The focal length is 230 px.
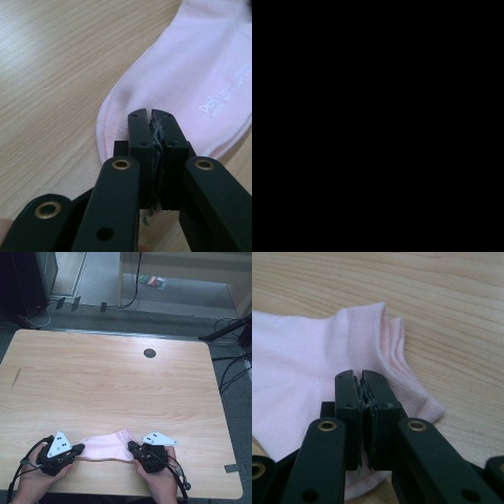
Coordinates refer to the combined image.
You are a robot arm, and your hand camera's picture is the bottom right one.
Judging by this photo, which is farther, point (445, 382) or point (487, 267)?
point (487, 267)

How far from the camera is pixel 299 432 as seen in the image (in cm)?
9.1

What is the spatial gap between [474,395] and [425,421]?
0.162 ft

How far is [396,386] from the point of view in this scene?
93 millimetres

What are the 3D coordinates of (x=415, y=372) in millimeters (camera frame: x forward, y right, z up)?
(123, 19, 3)

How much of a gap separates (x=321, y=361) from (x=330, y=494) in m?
0.075

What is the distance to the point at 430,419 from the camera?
0.329ft

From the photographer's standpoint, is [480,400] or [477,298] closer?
[480,400]

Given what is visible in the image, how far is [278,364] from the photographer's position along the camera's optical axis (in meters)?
0.115

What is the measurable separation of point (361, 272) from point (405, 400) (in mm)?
120

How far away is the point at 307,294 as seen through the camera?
16.5cm

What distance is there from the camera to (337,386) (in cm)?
8.4

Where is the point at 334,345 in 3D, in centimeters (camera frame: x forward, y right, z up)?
(11.3, -2.2, 1.6)

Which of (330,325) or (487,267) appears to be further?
(487,267)

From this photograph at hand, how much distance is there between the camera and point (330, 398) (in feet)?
0.318

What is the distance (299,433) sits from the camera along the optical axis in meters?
0.090

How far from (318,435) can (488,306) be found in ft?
0.410

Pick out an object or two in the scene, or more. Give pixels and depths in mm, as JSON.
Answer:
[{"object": "sock", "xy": [275, 382], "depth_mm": 108}]
